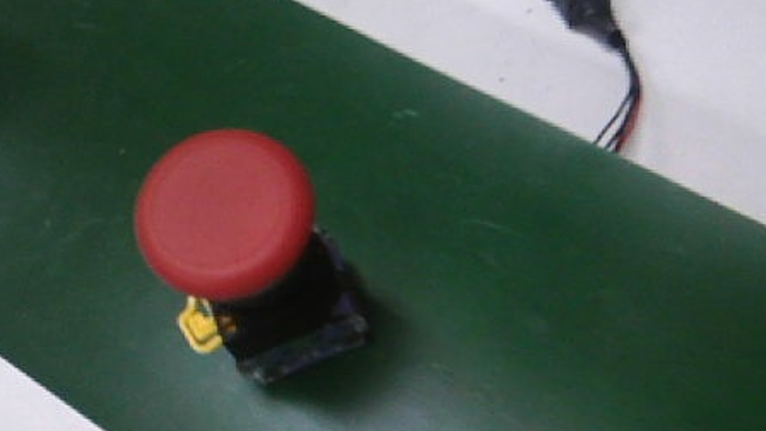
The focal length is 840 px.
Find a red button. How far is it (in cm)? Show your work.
Pixel: (226, 204)
Edge pixels: (162, 277), (289, 150)
Span in the image = sqrt((289 - 162)**2 + (277 - 150)**2) = 180 px
Actual span ~ 3.8 cm
Distance from the camera = focal length * actual span / span in the image = 840 * 3.8 / 180 = 17.7 cm
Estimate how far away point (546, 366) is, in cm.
22.8
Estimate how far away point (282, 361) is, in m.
0.222
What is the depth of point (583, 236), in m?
0.239
